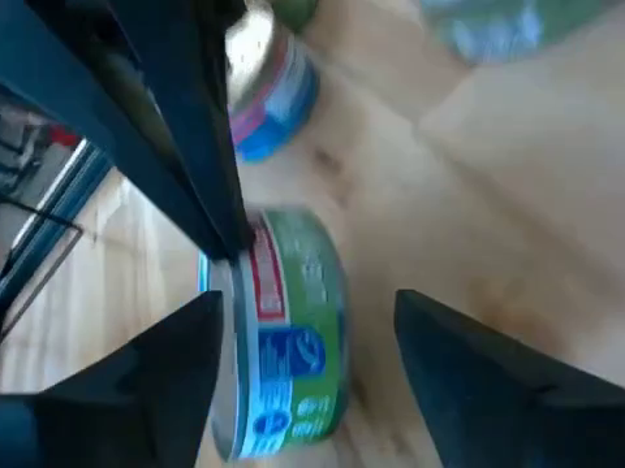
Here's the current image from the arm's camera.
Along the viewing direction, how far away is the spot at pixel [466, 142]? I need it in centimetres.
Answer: 16.8 centimetres
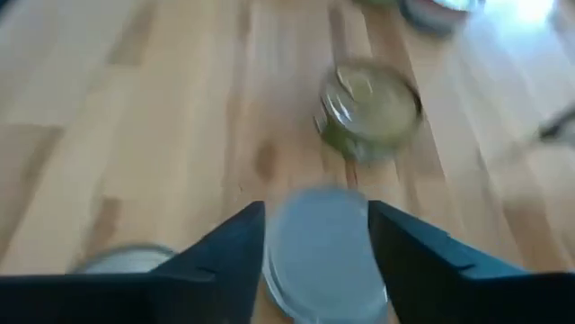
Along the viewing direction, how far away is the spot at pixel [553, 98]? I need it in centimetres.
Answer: 31.9 centimetres
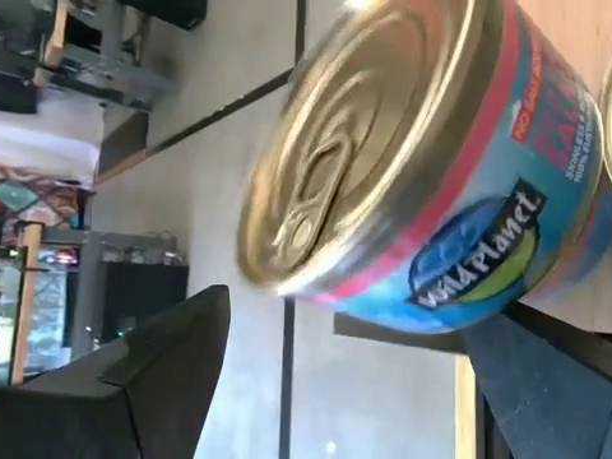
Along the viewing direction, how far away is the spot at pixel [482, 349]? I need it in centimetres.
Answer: 9.3 centimetres
